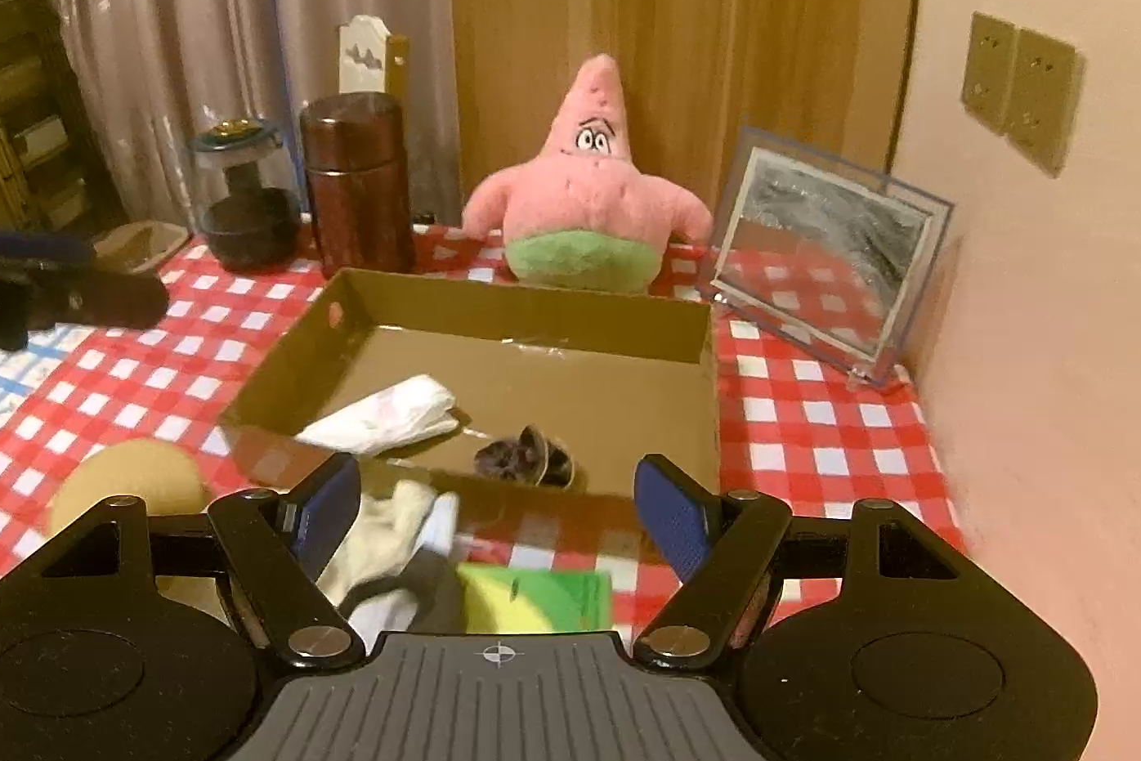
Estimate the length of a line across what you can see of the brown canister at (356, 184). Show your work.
True size ≈ 10.5 cm
Endpoints: (308, 189), (407, 179)
Size in the image = √((407 - 308)² + (189 - 179)²) = 100 px
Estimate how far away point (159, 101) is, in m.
1.71
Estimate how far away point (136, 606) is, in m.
0.06
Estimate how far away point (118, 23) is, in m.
1.58
